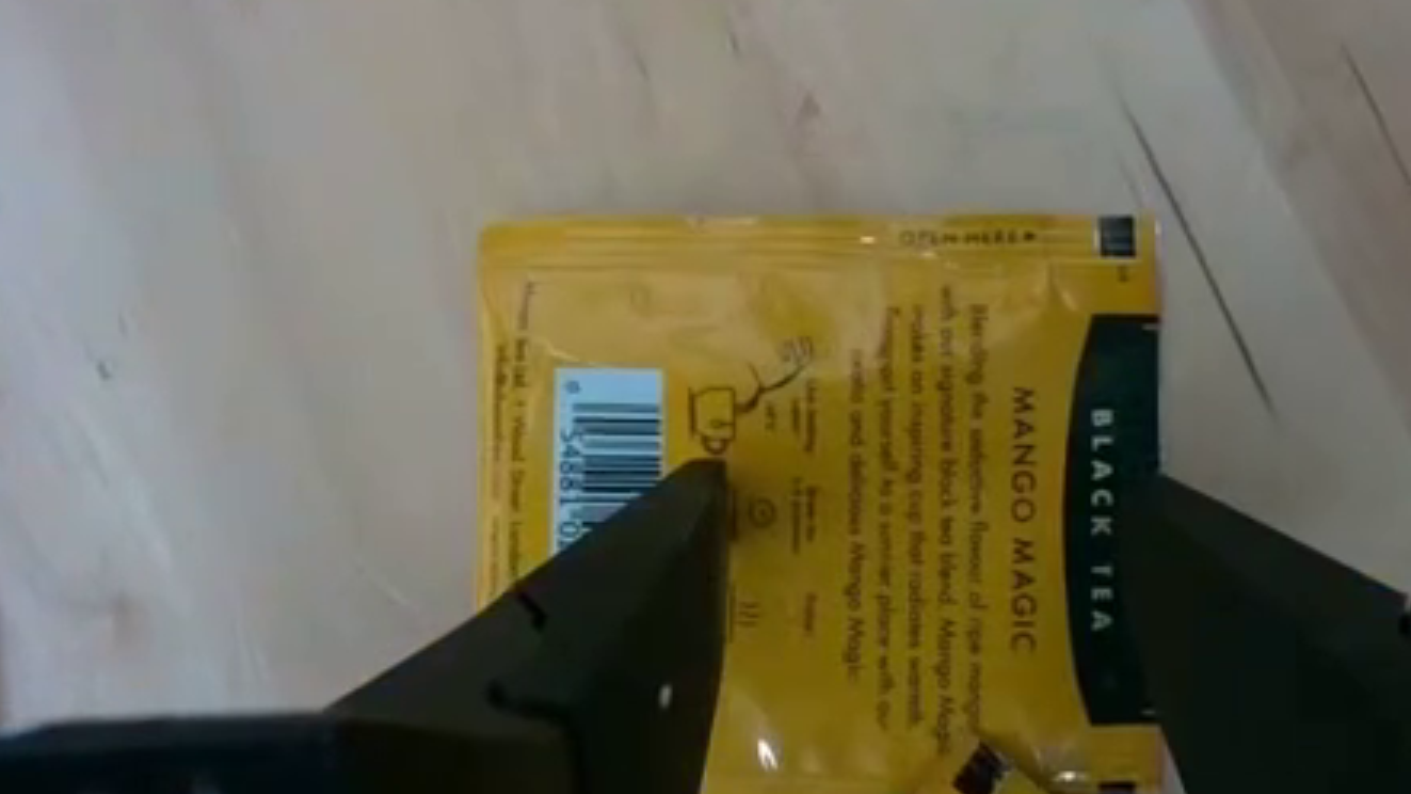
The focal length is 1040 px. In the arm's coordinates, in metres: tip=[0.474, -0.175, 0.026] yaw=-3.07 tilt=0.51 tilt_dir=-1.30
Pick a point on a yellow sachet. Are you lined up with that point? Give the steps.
Yellow sachet: pixel (884, 440)
Spot straight below the gripper: (940, 513)
Offset right in the picture ≈ -0.005 m
Offset up in the picture ≈ 0.007 m
Picture right, in the arm's axes = (cos(yaw), sin(yaw)) = (cos(-3.07), sin(-3.07)) = (-0.997, -0.072)
Picture up, in the arm's axes = (-sin(yaw), cos(yaw)) = (0.072, -0.997)
Move = offset right * picture right + offset up * picture up = -0.005 * (-0.997, -0.072) + 0.007 * (0.072, -0.997) = (0.005, -0.007) m
New position = tip + move = (0.474, -0.175) + (0.005, -0.007) = (0.479, -0.182) m
Length of the move = sqrt(0.005^2 + (-0.007)^2) = 0.009 m
Lined up (within 0.02 m)? 0.009 < 0.02, so yes
